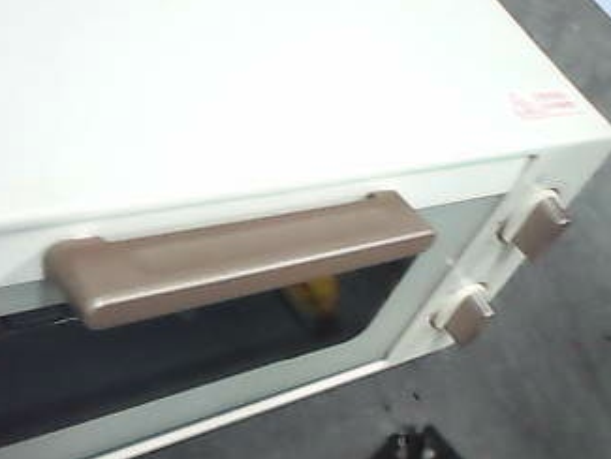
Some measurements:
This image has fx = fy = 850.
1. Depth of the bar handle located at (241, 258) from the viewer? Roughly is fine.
about 275 millimetres
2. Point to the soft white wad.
This image doesn't seem to have a soft white wad in it.
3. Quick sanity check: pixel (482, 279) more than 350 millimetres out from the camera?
yes
